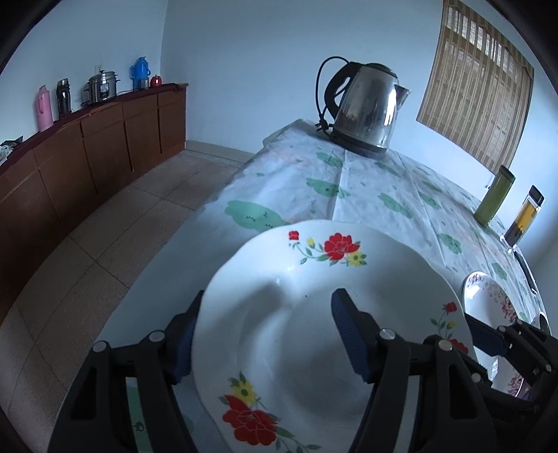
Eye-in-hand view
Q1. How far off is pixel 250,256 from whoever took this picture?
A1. 0.124 m

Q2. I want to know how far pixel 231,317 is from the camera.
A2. 0.102 m

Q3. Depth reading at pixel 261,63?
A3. 1.352 m

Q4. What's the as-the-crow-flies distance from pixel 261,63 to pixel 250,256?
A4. 1.925 m

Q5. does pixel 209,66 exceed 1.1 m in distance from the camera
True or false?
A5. True

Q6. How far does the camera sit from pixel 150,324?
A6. 0.123 m

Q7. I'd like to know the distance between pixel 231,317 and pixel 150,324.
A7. 0.071 m

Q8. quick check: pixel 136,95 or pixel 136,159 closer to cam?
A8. Pixel 136,95

